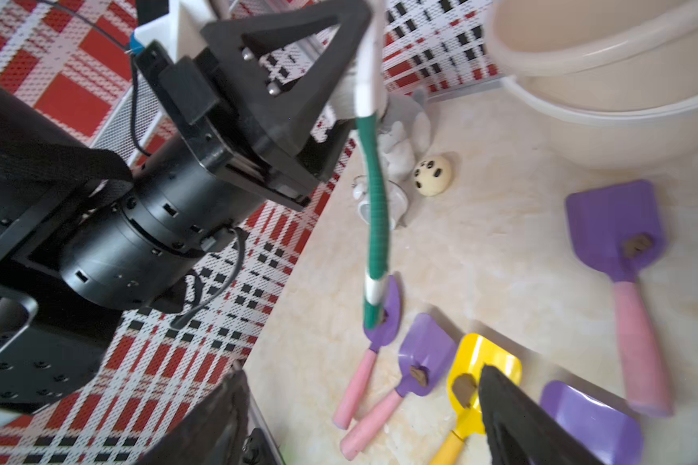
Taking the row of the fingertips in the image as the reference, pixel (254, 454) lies below it.
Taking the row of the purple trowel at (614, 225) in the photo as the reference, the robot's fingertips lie below it.
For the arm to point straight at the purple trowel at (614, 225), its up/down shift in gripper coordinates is 0.03 metres down.
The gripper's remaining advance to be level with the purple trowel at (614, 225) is 0.20 metres.
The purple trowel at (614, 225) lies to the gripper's right.
